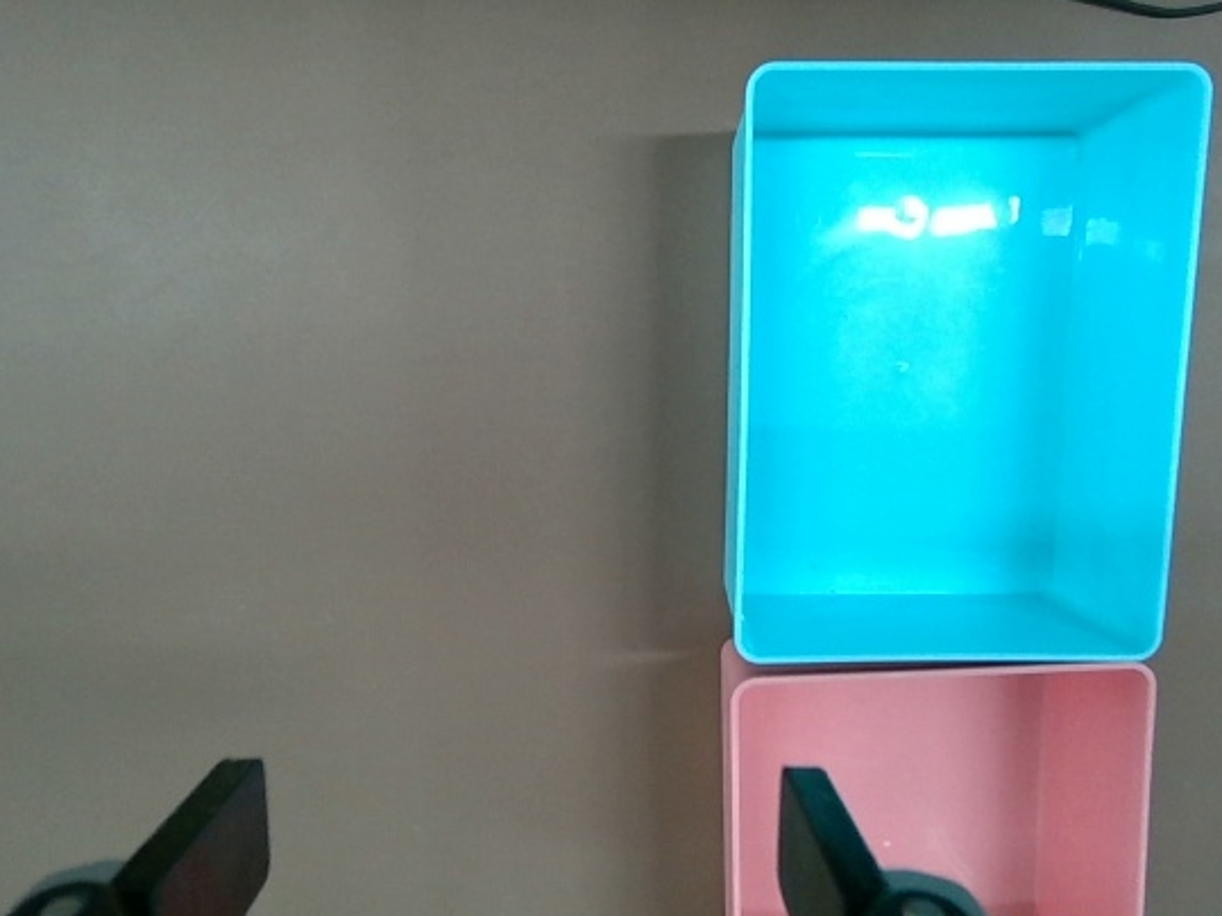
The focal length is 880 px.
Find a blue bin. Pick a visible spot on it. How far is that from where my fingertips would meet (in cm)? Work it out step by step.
Where the fingertips would meet: pixel (529, 785), depth ≈ 16.4 cm
Blue bin: pixel (969, 234), depth ≈ 55.5 cm
Ahead = object depth − fingertip depth = 55.5 − 16.4 = 39.1 cm
Right of the fingertips ≈ 25.3 cm
Down from the fingertips ≈ -20.7 cm
Distance = √(ahead² + right² + down²) = √(39.1² + 25.3² + (-20.7)²) = 51.0 cm
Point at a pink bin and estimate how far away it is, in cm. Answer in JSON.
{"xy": [987, 778], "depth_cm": 59.9}
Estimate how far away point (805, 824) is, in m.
0.128
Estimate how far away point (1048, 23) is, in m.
0.538
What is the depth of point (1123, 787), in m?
0.519
